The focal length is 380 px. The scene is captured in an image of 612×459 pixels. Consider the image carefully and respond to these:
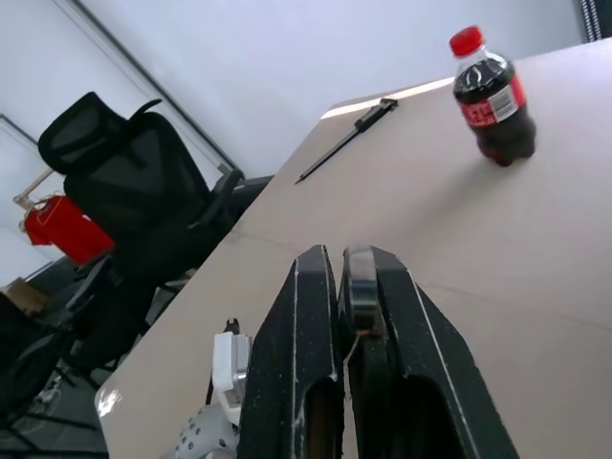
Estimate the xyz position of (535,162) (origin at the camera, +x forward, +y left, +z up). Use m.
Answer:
(0.389, -0.243, 0.068)

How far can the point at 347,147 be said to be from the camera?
679 mm

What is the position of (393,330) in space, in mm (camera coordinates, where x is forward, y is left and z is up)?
(64, -16, -17)

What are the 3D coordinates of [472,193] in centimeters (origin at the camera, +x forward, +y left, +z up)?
(40.8, -18.6, 3.7)

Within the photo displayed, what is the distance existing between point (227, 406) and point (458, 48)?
0.370 m

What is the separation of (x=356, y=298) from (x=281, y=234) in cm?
55.3

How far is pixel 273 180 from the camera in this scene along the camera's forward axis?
0.785 m

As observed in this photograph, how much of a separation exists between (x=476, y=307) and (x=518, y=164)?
17.7 centimetres

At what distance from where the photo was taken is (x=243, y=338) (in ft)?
0.933

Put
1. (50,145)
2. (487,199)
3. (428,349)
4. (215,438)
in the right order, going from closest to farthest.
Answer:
(428,349), (215,438), (487,199), (50,145)

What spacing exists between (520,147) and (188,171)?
36.07 inches

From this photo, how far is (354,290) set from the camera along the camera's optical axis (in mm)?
67

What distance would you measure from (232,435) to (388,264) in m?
0.265

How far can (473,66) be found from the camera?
360 millimetres

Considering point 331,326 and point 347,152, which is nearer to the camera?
point 331,326

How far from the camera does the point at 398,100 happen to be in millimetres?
677

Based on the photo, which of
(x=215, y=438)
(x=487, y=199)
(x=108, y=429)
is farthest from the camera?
(x=108, y=429)

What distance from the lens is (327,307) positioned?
0.069 meters

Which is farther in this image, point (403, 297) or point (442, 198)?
point (442, 198)

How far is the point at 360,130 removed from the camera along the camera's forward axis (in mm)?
683

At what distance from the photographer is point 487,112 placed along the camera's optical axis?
0.375 metres

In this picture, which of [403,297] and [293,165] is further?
[293,165]
